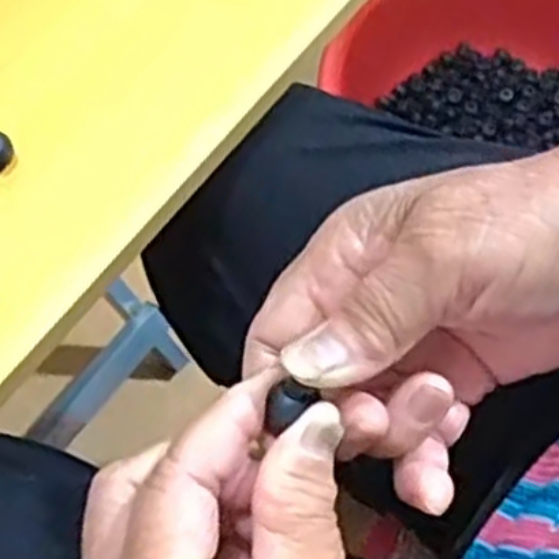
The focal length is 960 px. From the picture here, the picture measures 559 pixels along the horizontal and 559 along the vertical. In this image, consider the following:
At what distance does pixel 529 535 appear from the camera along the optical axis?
0.949 feet

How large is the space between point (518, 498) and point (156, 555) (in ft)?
0.420

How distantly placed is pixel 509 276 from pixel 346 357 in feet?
0.165

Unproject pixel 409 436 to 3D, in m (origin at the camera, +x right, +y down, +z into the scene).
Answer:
(0.039, 0.047, 0.284)

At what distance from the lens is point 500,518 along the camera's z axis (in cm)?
31.4

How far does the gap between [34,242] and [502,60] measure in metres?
0.718

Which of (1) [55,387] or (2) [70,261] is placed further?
(1) [55,387]

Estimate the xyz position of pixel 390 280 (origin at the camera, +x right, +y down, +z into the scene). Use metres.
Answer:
(0.031, 0.000, 0.264)

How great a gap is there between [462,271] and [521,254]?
0.017 metres

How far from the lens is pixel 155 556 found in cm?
24.9

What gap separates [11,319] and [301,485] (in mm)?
175

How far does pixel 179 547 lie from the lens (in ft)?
0.824

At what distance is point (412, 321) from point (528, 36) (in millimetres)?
788

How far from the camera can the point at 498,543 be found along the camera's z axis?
30.3 cm

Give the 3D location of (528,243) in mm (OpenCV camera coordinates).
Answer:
(68, -10, 258)

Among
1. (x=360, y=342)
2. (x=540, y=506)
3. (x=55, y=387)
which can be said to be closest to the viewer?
(x=360, y=342)

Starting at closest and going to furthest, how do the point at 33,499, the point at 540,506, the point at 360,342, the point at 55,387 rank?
the point at 360,342 < the point at 540,506 < the point at 33,499 < the point at 55,387

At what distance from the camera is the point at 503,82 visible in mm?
991

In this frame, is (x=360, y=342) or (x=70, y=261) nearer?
(x=360, y=342)

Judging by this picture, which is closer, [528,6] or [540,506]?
[540,506]

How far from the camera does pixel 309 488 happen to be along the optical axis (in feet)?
0.872

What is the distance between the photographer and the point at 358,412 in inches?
11.02

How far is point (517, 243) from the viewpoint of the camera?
0.846 feet
